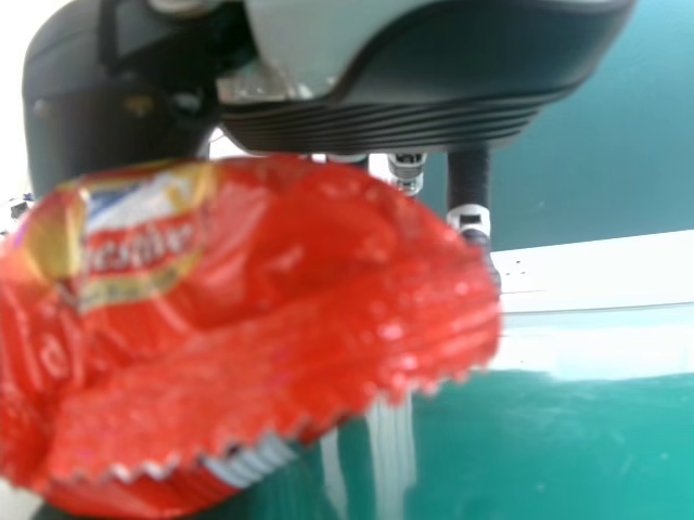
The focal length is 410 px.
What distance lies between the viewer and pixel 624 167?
514 mm

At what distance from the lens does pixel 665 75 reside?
18.34 inches

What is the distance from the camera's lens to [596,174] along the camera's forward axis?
21.19 inches

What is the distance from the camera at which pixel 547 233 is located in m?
0.583

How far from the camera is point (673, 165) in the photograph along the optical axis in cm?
47.2

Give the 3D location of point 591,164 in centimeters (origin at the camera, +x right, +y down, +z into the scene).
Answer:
(32.5, -14.2, 54.2)

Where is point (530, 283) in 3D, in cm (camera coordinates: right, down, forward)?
(22.1, 3.1, 53.8)

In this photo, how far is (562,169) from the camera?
1.861 feet

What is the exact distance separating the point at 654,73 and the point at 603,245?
27.3cm

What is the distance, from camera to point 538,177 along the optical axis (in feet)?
1.932

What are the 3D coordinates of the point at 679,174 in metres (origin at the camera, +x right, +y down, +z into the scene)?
(0.432, -0.120, 0.468)

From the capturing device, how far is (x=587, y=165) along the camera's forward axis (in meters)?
0.546

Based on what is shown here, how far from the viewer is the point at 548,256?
0.555m
